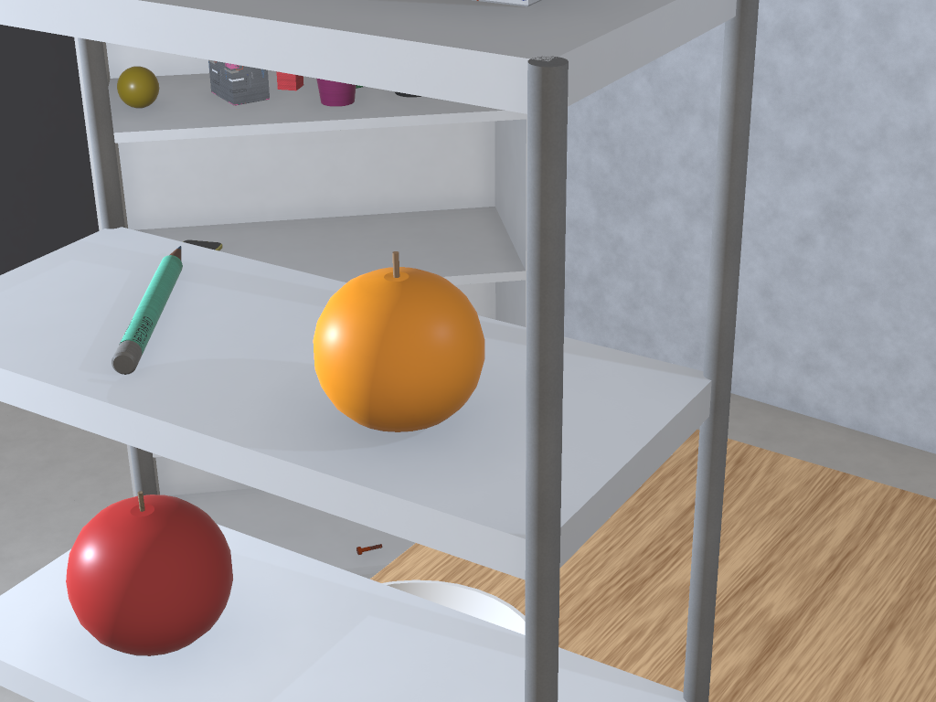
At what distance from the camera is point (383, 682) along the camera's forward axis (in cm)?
73.4

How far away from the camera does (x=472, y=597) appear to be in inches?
40.69

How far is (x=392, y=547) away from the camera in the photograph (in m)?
2.799

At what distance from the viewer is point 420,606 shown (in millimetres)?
789

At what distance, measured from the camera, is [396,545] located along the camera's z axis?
9.210ft

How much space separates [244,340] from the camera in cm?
68.2

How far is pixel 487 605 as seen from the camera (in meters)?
1.027

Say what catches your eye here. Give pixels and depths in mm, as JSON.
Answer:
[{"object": "pen", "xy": [147, 313], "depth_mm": 684}]

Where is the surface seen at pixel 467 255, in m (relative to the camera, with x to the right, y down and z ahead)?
(-0.001, -0.164, 2.600)

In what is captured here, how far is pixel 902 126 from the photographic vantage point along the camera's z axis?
2.900m

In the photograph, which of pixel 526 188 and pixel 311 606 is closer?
pixel 311 606

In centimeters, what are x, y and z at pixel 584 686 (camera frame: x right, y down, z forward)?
(5.6, 16.2, 72.9)

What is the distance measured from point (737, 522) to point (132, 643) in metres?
0.611

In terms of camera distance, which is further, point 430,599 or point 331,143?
point 331,143

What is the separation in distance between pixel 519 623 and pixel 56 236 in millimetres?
2775

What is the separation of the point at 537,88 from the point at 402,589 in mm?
641

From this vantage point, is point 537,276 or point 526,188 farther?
point 526,188
